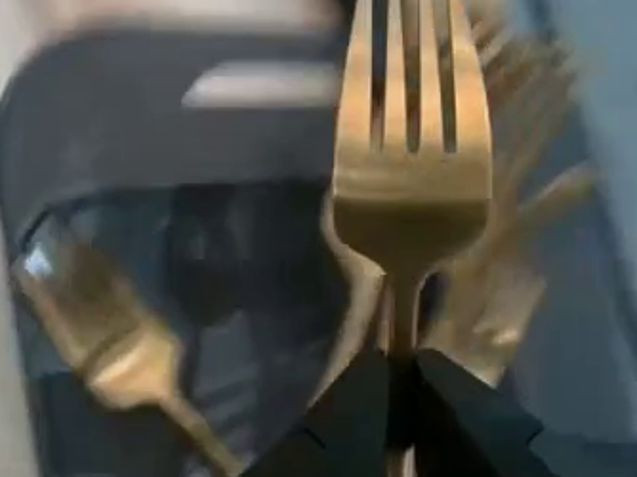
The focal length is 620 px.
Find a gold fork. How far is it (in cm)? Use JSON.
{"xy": [115, 342], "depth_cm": 16.4}
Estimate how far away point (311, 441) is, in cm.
7.1
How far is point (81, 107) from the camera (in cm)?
17.0
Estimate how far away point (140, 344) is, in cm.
16.8
